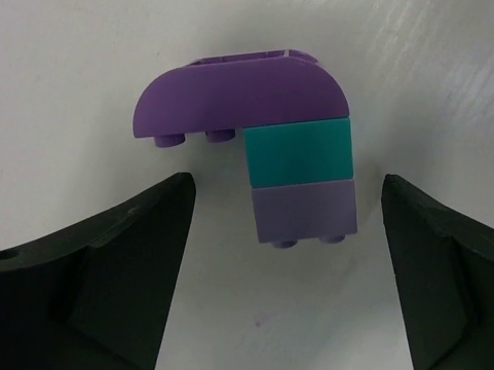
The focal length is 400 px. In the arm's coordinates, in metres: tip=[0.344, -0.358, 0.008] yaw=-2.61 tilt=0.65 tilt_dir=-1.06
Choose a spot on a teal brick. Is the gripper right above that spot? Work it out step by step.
Teal brick: pixel (300, 152)
Going straight down, the gripper lands at: (285, 182)
Error right in the image ≈ 0.005 m
Error up in the image ≈ 0.018 m
Image right, in the arm's axes = (cos(yaw), sin(yaw)) = (cos(-2.61), sin(-2.61)) = (-0.862, -0.507)
Image up, in the arm's axes = (-sin(yaw), cos(yaw)) = (0.507, -0.862)
Move = error right × image right + error up × image up = 0.005 × (-0.862, -0.507) + 0.018 × (0.507, -0.862) = (0.005, -0.018) m
Goal = tip + move = (0.344, -0.358) + (0.005, -0.018) = (0.349, -0.376) m
Distance to move = √(0.005² + (-0.018)²) = 0.019 m
Lined up (within 0.02 m)? 0.019 < 0.02, so yes
